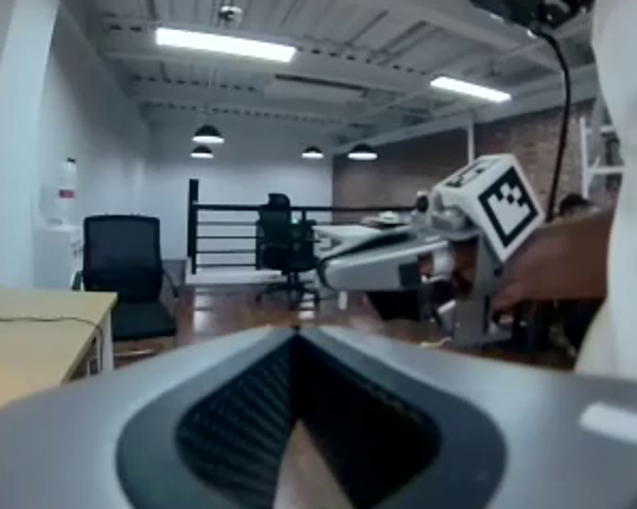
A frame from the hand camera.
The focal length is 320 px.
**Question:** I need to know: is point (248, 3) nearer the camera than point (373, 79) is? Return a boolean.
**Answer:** true

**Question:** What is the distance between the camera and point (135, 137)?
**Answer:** 11.6 ft

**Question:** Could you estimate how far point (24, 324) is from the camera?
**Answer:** 2.1 ft

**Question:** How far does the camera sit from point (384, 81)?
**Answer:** 11.2 ft

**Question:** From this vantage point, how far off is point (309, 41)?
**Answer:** 9.3 ft

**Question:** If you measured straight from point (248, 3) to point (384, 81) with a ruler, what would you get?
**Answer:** 6.2 ft

